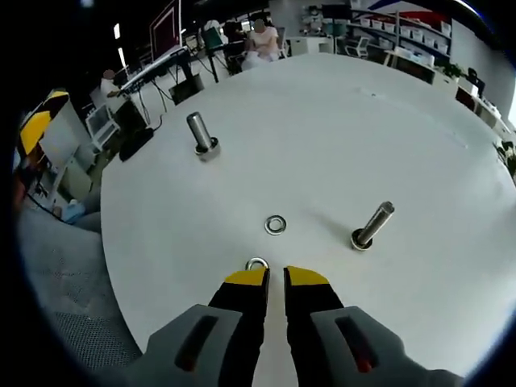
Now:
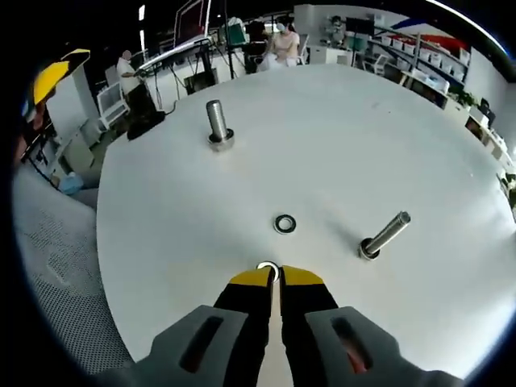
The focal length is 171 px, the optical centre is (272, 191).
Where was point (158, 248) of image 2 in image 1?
[162, 262]
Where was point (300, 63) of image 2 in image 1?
[282, 56]
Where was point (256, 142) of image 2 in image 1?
[242, 146]
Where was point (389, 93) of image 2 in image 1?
[374, 76]
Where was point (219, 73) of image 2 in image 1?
[203, 78]
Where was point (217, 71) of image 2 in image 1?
[200, 76]
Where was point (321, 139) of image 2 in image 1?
[305, 134]
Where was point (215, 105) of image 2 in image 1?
[195, 117]
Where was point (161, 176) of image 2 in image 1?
[156, 192]
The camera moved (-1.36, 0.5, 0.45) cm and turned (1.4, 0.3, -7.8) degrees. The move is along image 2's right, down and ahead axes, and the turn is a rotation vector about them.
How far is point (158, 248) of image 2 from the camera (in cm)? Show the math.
Match in image 1: (162, 262)
Lens distortion: too large to triangulate
Estimated depth ≈ 13.2 cm
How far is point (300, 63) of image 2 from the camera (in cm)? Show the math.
Match in image 1: (282, 56)
Lens distortion: too large to triangulate
Estimated depth ≈ 178.3 cm
